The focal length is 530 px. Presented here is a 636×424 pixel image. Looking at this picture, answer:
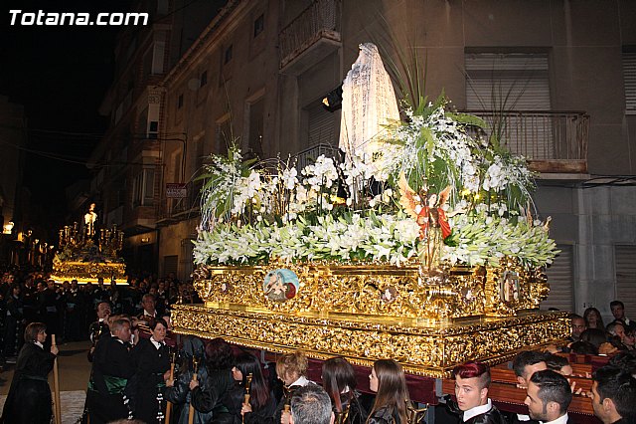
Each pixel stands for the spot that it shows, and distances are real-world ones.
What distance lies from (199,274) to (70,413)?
311 centimetres

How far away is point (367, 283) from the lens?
160 inches

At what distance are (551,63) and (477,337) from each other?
9125 millimetres

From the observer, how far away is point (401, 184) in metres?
3.92

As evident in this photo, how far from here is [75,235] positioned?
727 inches

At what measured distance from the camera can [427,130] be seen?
401 cm

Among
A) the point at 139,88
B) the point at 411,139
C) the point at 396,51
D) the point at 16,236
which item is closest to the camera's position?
the point at 411,139

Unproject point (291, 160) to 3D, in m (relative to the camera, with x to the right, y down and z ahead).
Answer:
(-0.70, -1.37, 14.16)

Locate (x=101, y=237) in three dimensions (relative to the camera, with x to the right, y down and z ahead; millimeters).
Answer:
(-7604, 891, 18641)

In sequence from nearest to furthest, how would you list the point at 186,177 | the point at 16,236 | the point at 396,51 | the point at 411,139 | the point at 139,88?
the point at 411,139 → the point at 396,51 → the point at 186,177 → the point at 139,88 → the point at 16,236

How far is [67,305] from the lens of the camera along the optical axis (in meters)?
14.6

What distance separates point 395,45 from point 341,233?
7505 mm

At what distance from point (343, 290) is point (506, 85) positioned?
28.1ft

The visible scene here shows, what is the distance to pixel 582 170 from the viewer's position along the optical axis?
1012 centimetres

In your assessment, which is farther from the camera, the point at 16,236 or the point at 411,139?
the point at 16,236

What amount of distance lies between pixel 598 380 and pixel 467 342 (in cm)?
90

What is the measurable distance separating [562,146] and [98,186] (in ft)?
111

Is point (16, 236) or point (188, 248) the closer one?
point (188, 248)

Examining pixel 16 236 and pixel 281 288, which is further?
pixel 16 236

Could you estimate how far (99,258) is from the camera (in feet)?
58.2

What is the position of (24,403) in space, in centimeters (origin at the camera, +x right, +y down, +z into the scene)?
(-301, 196, 543)

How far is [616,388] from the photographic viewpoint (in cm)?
270

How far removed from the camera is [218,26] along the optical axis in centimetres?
1938
